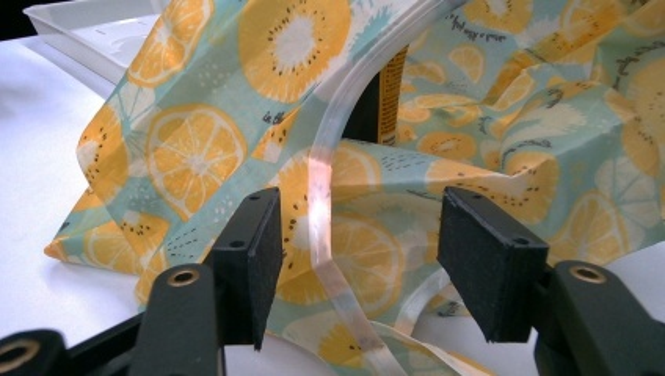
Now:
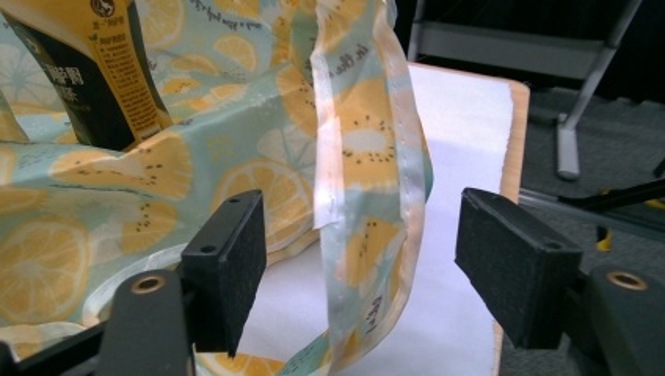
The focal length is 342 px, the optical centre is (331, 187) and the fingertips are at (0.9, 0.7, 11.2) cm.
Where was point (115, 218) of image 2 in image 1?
[418, 225]
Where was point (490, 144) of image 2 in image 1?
out of view
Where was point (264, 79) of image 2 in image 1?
[593, 103]
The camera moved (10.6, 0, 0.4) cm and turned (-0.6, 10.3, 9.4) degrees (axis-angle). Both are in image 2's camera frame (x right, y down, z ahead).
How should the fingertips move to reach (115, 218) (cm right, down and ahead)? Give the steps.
In image 1: (418, 225)
Lens distortion: small
Without the rotation = (418, 225) rotated by (0.6, -10.3, -9.4) degrees = (360, 211)
Disparity in x = 360 − 115 = 245 px
Pixels from centre = 360 − 331 = 29 px
Depth = (focal length × move right − pixels from centre × move ahead) / disparity = (342 × 10.6 − 29 × 0.4) / 245 = (3625.2 − 11.6) / 245 = 3613.6 / 245 = 14.7 cm
Right of the camera ≈ -9.4 cm
Down from the camera ≈ 1.3 cm
Offset = (right, down, depth) − fingertips = (-9.4, 1.3, 14.7) − (0.9, 0.7, 11.2) = (-10.3, 0.6, 3.5) cm
Between the fingers? no
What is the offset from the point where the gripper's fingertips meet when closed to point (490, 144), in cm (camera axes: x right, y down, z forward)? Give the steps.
In image 1: out of view, so can't triangulate
Estimated depth ≈ 28.5 cm
Right of the camera = (x − centre x) × depth / focal length = (490 − 331) × 28.5 / 342 = 13.2 cm
Down from the camera = (y − centre y) × depth / focal length = (144 − 187) × 28.5 / 342 = -3.6 cm
Offset = (right, down, depth) − fingertips = (13.2, -3.6, 28.5) − (0.9, 0.7, 11.2) = (12.3, -4.3, 17.3) cm
Between the fingers? no
